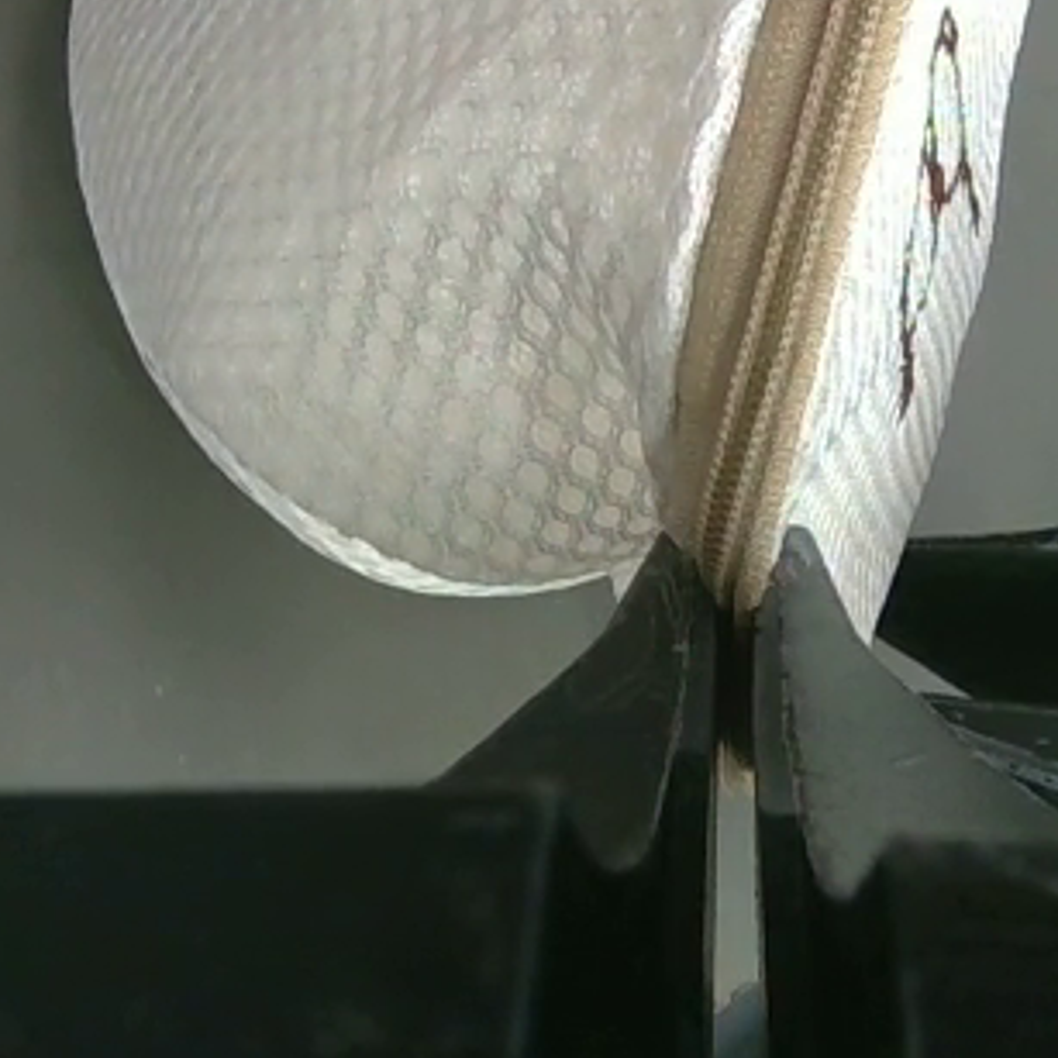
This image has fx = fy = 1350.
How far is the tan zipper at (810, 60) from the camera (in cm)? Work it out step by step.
Physical span ~ 1.1 cm
Opposite edges: (757, 47), (887, 81)
Apparent span = sqrt((887 - 757)**2 + (81 - 47)**2) = 134 px
Distance from the camera = focal length * physical span / apparent span = 1350 * 1.1 / 134 = 11.1 cm
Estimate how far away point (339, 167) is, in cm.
14.2
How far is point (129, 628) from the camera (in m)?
0.204
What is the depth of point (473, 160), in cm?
12.9
